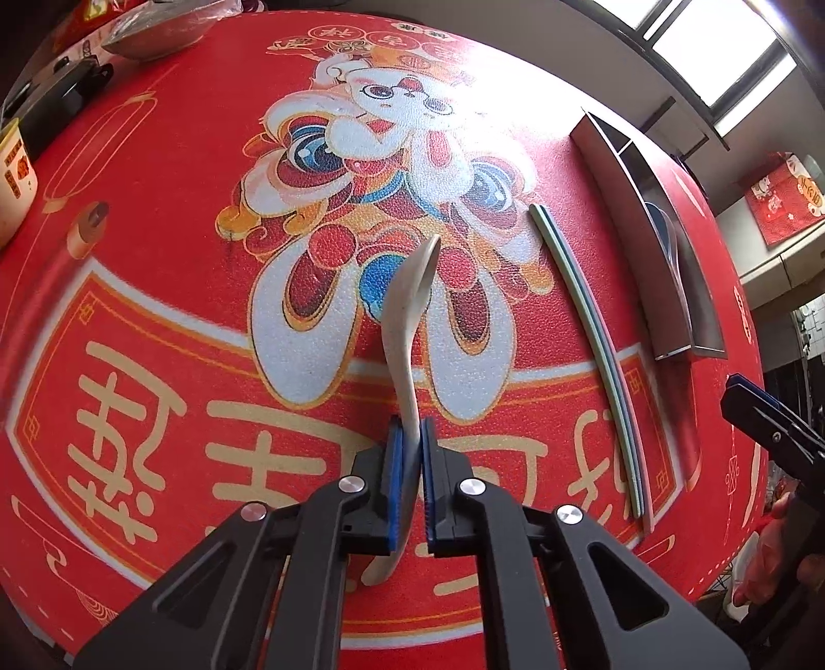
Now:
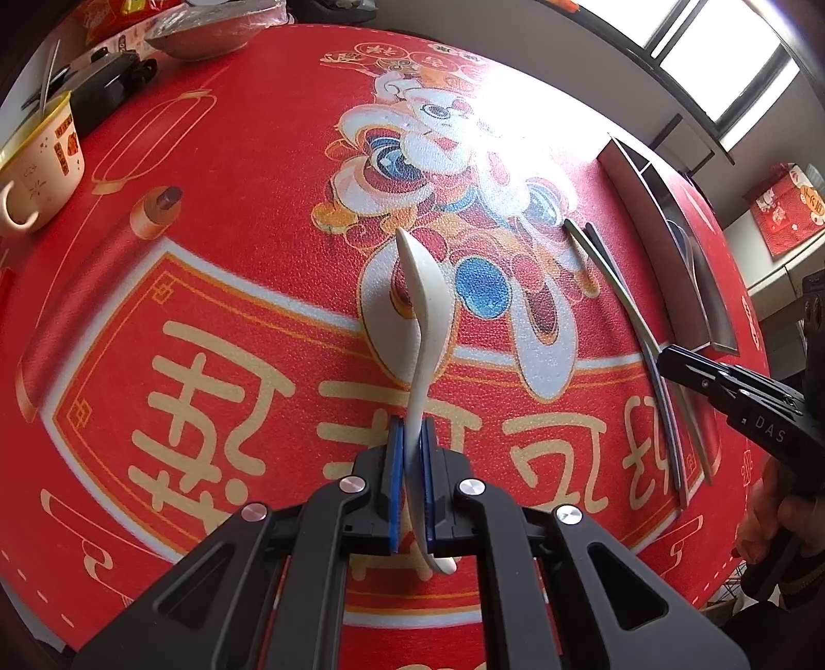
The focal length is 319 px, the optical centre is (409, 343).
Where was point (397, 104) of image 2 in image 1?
[334, 88]
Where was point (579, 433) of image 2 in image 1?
[509, 459]
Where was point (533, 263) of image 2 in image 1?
[465, 256]
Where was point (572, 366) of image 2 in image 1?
[505, 378]
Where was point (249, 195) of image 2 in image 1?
[163, 205]
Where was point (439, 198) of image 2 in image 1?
[356, 188]
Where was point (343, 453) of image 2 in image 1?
[229, 474]
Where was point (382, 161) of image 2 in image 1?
[300, 153]
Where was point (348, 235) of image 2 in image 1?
[248, 240]
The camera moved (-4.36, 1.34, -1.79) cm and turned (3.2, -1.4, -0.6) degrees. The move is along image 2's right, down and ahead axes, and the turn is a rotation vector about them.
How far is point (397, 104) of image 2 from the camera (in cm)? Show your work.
Match in image 1: (334, 88)
Lens distortion: too large to triangulate
Depth by eye ≈ 22.5 cm
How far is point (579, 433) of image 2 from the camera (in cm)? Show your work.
Match in image 1: (509, 459)
Lens distortion: too large to triangulate
Depth by eye ≈ 15.3 cm
